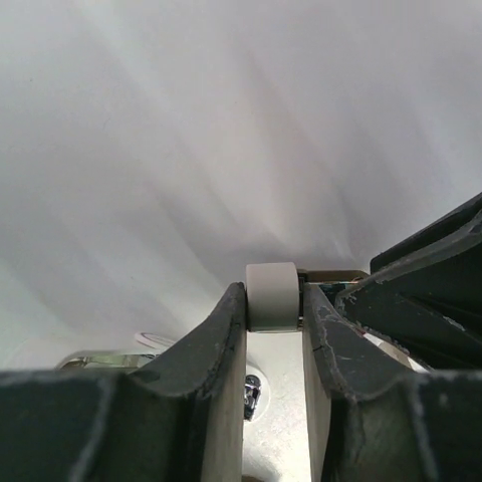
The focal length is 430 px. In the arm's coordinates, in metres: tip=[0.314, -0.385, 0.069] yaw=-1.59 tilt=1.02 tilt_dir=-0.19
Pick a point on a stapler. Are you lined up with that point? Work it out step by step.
Stapler: at (273, 293)
Going straight down, the gripper lands at: (276, 295)
Gap right in the image ≈ -0.006 m
Gap up in the image ≈ 0.001 m
Image right, in the arm's axes = (cos(yaw), sin(yaw)) = (cos(-1.59), sin(-1.59)) = (-0.019, -1.000)
Image up, in the arm's axes = (-sin(yaw), cos(yaw)) = (1.000, -0.019)
Move = gap right * image right + gap up * image up = -0.006 * (-0.019, -1.000) + 0.001 * (1.000, -0.019) = (0.001, 0.006) m
Target = tip + move = (0.314, -0.385) + (0.001, 0.006) = (0.315, -0.379) m
Length of the move = sqrt(0.001^2 + 0.006^2) = 0.006 m
Lined up (within 0.02 m)? 0.006 < 0.02, so yes
